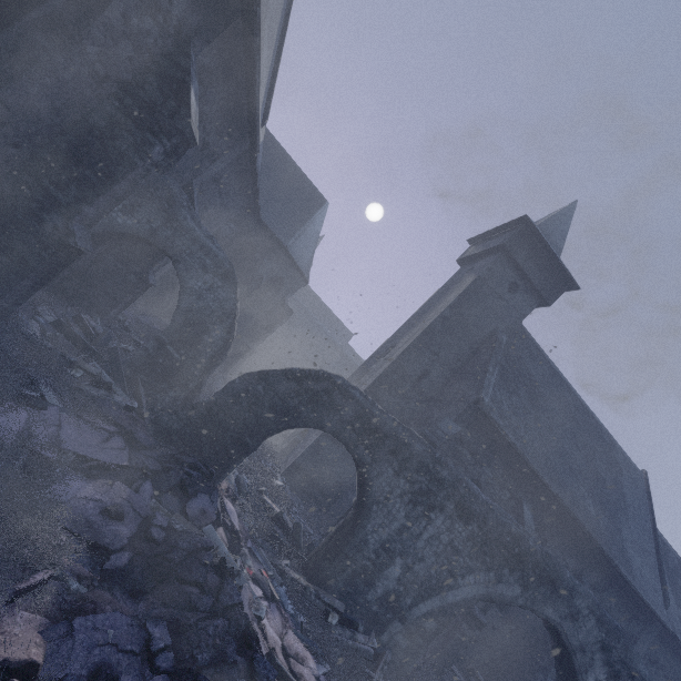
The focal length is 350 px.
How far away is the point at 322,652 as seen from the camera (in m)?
6.61

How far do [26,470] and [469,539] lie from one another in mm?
8667

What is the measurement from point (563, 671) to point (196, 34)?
16509 millimetres

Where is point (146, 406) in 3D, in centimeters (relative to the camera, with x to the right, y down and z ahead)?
(-458, 157, 846)

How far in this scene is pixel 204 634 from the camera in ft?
12.6

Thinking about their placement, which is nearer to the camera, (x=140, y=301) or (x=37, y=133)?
(x=37, y=133)

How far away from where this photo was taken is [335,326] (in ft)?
175

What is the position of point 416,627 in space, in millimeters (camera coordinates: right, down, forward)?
(1766, 6634, 8218)

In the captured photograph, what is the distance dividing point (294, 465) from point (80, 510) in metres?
9.97

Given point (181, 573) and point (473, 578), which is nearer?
point (181, 573)

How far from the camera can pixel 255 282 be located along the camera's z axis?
1823 centimetres

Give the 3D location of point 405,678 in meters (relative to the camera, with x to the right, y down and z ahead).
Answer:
(1.55, 8.04, 8.46)

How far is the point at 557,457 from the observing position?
48.6 feet

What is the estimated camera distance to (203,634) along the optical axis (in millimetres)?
3835

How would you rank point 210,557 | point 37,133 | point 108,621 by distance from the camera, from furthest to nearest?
point 37,133 → point 210,557 → point 108,621

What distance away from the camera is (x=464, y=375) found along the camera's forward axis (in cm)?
1491

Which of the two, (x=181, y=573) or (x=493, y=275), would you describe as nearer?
(x=181, y=573)

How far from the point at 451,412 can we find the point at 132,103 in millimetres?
12549

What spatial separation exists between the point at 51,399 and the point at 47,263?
2253 millimetres

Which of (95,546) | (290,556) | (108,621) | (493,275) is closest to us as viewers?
(108,621)

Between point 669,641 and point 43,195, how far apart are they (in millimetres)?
26650

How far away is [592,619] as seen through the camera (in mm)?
8866

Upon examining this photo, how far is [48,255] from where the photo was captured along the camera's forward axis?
231 inches
